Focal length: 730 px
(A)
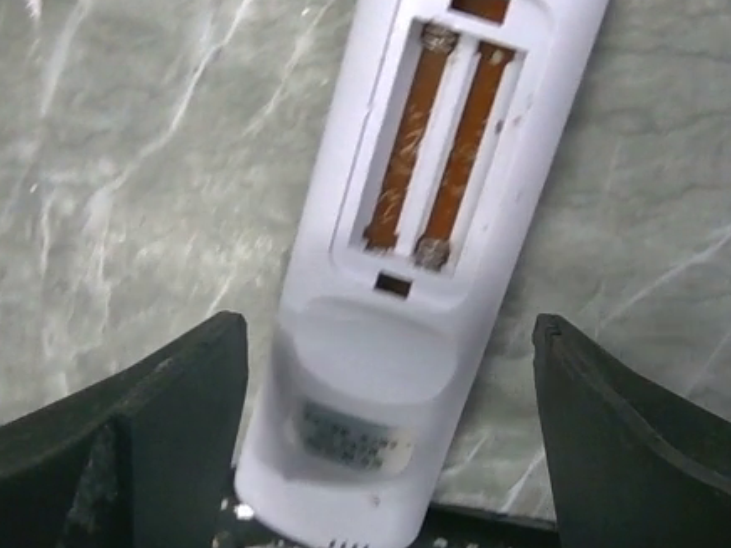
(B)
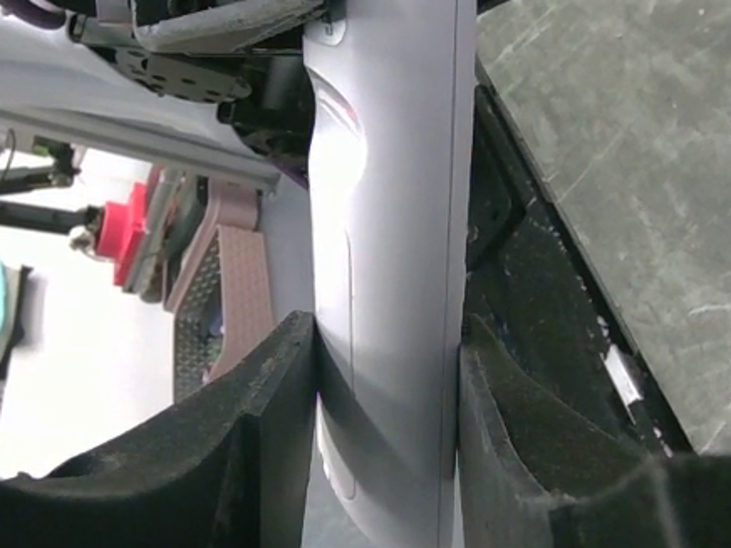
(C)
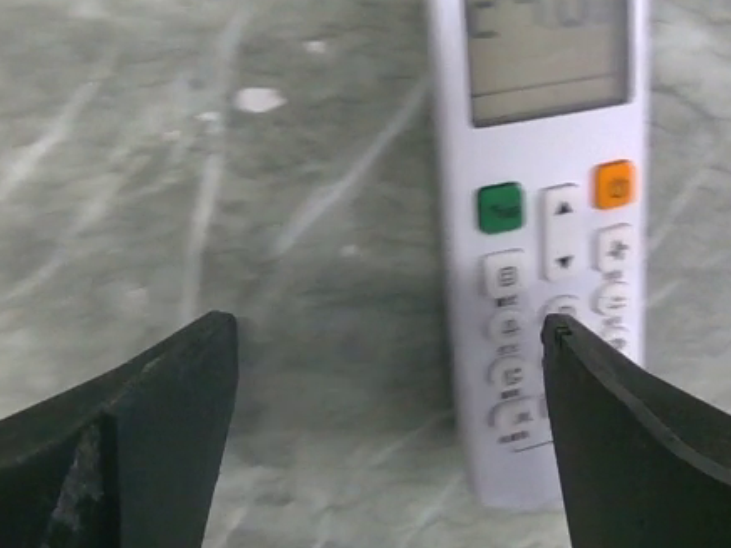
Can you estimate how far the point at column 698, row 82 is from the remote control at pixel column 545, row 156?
about 2.3 in

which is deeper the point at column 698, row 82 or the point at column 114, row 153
the point at column 698, row 82

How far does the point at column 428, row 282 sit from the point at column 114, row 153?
about 2.9 in

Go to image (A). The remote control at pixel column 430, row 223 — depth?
about 5.8 in

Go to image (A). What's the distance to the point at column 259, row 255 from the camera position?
about 6.6 in

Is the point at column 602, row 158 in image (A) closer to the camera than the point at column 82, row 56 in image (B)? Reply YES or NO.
YES

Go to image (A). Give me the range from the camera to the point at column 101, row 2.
about 6.1 in

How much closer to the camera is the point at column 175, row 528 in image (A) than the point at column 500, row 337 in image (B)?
11.6 in

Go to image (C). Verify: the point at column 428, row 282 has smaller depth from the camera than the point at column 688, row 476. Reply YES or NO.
NO

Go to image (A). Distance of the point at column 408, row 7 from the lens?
about 5.1 in

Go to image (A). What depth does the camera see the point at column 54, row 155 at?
about 6.6 in

